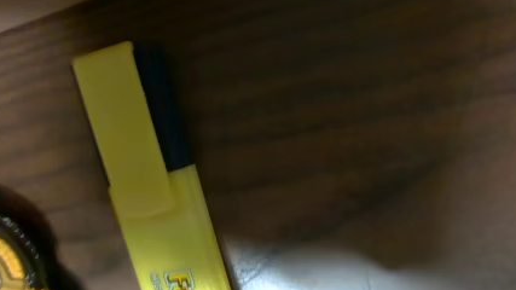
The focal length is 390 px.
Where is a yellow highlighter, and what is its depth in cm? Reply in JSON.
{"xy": [155, 191], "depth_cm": 10.4}
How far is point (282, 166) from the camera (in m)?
0.111
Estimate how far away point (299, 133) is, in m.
0.108
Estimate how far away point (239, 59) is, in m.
0.106
